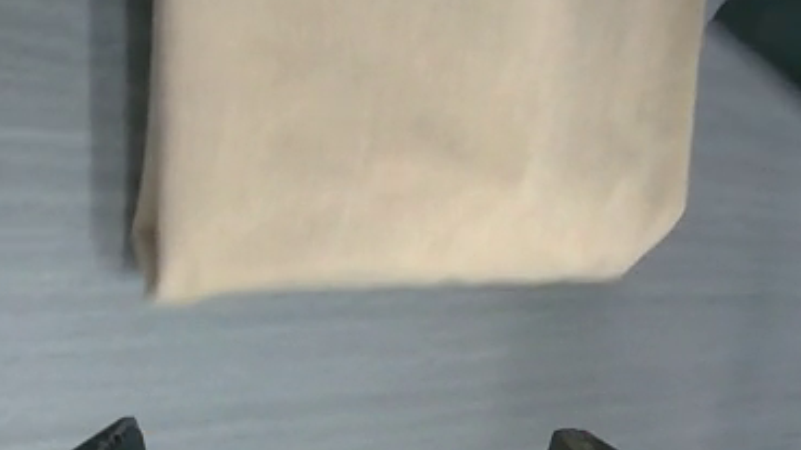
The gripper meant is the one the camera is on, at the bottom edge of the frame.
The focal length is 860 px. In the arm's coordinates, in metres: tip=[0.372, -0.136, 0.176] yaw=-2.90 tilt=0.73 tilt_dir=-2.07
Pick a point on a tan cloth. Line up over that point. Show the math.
Tan cloth: at (424, 66)
Spot straight below the gripper: (99, 235)
Offset right in the picture ≈ 0.100 m
Offset up in the picture ≈ 0.052 m
Picture right, in the arm's axes = (cos(yaw), sin(yaw)) = (cos(-2.90), sin(-2.90)) = (-0.971, -0.239)
Picture up, in the arm's axes = (-sin(yaw), cos(yaw)) = (0.239, -0.971)
Move = offset right · picture right + offset up · picture up = 0.100 · (-0.971, -0.239) + 0.052 · (0.239, -0.971) = (-0.085, -0.074) m
Goal = tip + move = (0.372, -0.136) + (-0.085, -0.074) = (0.287, -0.210) m
Length of the move = √((-0.085)² + (-0.074)²) = 0.113 m
Already lined up (within 0.02 m)? 0.113 ≥ 0.02, so no
